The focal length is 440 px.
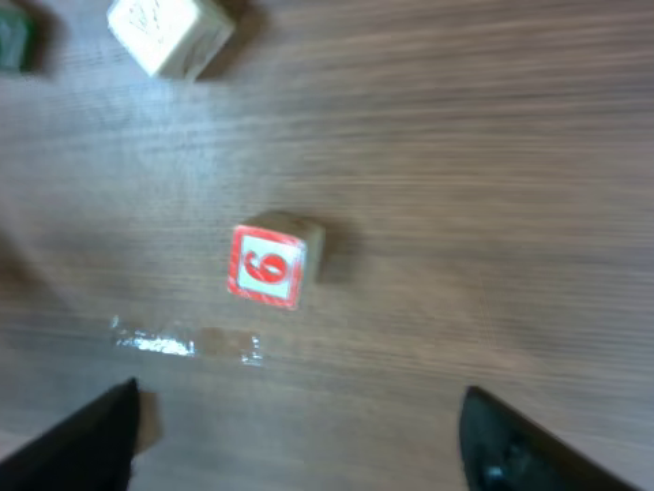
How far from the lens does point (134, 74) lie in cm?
20.7

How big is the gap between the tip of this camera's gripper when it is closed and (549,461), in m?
0.048

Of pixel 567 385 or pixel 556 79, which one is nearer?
pixel 556 79

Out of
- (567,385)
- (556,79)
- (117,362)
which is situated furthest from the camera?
(117,362)

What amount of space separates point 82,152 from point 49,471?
0.673ft

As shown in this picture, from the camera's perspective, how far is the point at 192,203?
0.709ft

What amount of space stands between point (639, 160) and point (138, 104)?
0.705ft

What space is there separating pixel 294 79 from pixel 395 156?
2.16 inches

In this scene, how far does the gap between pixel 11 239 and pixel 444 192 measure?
24.7cm

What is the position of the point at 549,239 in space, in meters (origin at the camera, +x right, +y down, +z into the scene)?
(0.089, -0.003, 0.183)

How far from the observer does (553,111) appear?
17.2cm

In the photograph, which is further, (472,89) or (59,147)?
(59,147)

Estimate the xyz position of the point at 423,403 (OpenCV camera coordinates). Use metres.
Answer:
(0.045, 0.075, 0.213)

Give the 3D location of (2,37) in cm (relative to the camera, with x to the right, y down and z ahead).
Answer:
(-15.4, -9.9, 19.8)

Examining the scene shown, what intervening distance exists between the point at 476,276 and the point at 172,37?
6.23 inches

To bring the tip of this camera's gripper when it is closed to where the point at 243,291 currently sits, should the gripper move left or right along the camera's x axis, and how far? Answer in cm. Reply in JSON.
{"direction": "left", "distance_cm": 3.0}

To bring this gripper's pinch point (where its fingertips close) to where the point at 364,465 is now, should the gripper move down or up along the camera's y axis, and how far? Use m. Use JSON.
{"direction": "down", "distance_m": 0.080}

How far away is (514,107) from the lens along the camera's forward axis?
0.571 ft

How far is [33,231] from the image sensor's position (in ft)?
0.808

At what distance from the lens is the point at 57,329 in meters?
0.260

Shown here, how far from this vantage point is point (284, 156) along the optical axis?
200 mm

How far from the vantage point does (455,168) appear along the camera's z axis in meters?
0.185

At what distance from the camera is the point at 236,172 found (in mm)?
207

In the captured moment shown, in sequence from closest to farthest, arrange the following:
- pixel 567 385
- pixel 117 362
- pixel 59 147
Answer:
pixel 567 385, pixel 59 147, pixel 117 362

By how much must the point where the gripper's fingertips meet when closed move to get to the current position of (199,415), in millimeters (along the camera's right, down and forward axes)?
(-67, 63, 155)

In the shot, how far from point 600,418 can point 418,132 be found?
14.4 cm
